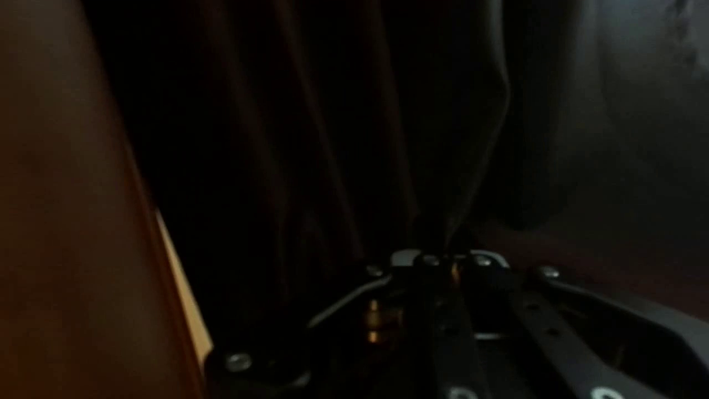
Compare the depth of the spot at pixel x=538, y=314 and the spot at pixel x=448, y=263; which is closer to the camera? -> In the depth comparison of the spot at pixel x=538, y=314 and the spot at pixel x=448, y=263, the closer one is the spot at pixel x=538, y=314.
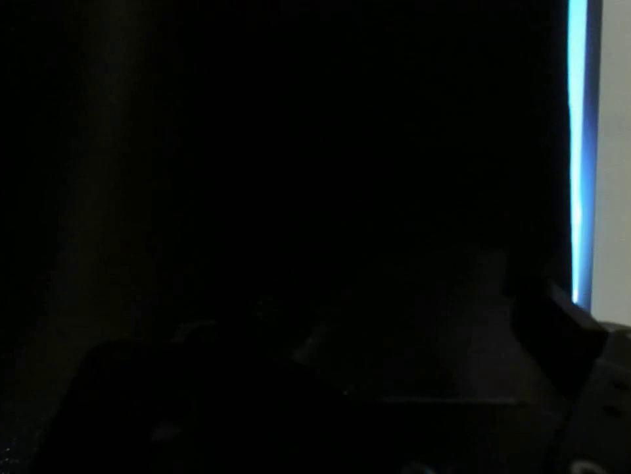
Compare the depth of the spot at pixel x=611, y=235 and the spot at pixel x=599, y=388; which is closer to the camera? -> In the depth comparison of the spot at pixel x=611, y=235 and the spot at pixel x=599, y=388, the closer one is the spot at pixel x=599, y=388.
